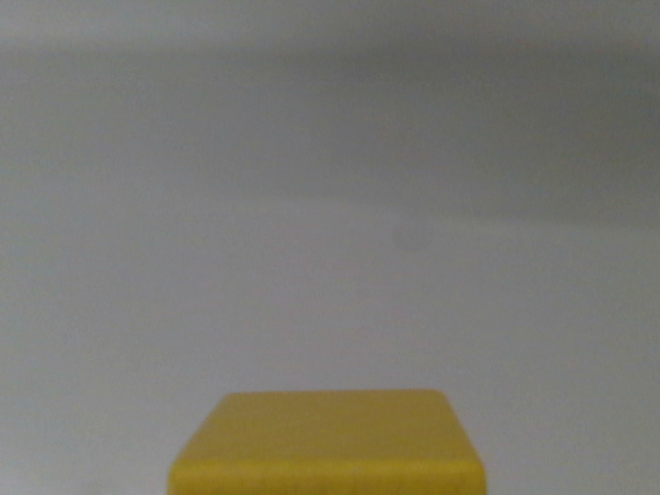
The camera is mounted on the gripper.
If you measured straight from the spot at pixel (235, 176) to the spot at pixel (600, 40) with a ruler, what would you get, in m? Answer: 0.15
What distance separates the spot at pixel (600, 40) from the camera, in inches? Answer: 11
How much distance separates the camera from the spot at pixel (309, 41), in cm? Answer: 29
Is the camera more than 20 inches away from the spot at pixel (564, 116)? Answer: no
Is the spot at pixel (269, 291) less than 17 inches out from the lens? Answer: yes
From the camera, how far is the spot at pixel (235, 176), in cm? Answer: 30
